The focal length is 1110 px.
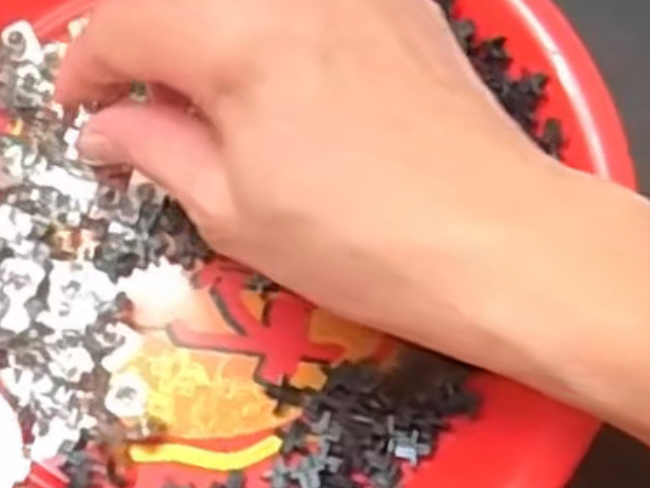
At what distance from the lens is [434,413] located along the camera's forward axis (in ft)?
1.028

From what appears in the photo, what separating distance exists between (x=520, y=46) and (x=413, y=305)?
0.127 meters

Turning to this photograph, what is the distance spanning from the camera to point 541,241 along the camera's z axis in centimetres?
23.4

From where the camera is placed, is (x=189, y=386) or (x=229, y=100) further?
(x=189, y=386)

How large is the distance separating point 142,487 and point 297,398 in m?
0.050

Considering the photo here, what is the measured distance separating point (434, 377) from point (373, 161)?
10.1 centimetres

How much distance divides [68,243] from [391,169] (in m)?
0.127

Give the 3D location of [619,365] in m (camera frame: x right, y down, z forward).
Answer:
(0.059, 0.025, 0.232)

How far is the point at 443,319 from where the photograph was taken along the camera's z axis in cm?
23.6

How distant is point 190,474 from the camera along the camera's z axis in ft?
1.013

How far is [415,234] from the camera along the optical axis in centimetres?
23.4

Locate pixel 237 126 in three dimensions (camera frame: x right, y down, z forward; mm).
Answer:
(-19, -25, 240)

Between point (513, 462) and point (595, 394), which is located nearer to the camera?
point (595, 394)

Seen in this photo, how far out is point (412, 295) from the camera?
23.7cm

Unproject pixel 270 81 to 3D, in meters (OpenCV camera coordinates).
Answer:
(-0.012, -0.034, 0.236)

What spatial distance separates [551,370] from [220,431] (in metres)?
0.112

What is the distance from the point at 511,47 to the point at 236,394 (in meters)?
0.130

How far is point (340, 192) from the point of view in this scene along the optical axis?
0.771 ft

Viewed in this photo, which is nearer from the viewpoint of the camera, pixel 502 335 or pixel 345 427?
pixel 502 335

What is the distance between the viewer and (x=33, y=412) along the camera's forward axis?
305 millimetres

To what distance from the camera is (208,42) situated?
9.38 inches
